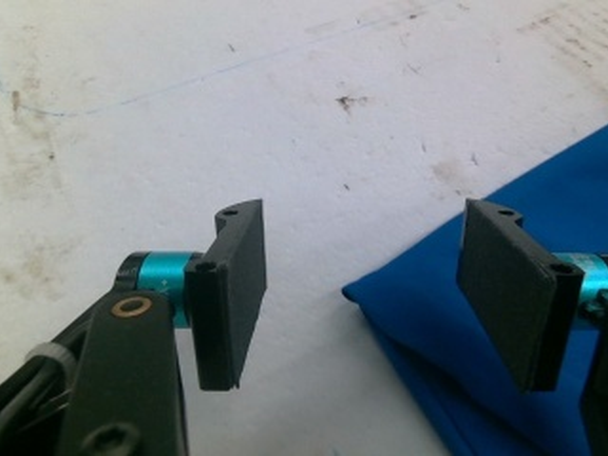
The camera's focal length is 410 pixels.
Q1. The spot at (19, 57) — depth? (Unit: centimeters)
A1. 17.6 cm

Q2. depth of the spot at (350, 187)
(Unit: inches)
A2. 6.0 in

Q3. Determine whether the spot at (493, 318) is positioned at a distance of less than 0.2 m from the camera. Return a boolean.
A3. true

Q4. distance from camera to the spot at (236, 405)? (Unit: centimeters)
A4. 11.4 cm

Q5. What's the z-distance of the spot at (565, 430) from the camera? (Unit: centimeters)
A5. 9.5 cm

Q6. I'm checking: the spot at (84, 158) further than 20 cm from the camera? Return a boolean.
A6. false

